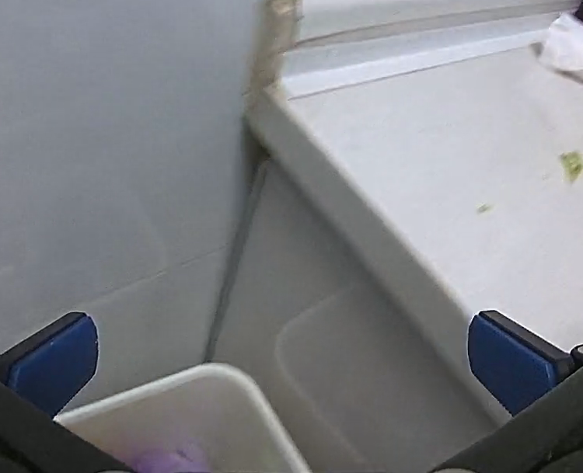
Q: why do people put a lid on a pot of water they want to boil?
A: a lid traps the heat so the water boils faster.
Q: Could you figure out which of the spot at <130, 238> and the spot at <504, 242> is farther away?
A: The spot at <130, 238>, it's more distant.
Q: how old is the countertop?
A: the photo doesn't show how old the countertop is, so i can't tell.
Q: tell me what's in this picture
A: it's a close view of the corner of a pale countertop with a few small green bits on it, next to a grey panel and above an open white bin, with two blue-padded gripper fingers at the edges.
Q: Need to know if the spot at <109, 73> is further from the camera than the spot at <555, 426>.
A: yes
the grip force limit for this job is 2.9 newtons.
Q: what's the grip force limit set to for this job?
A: it's set to 2.9 newtons.
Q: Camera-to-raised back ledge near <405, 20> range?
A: Somewhere near 33.1 cm.
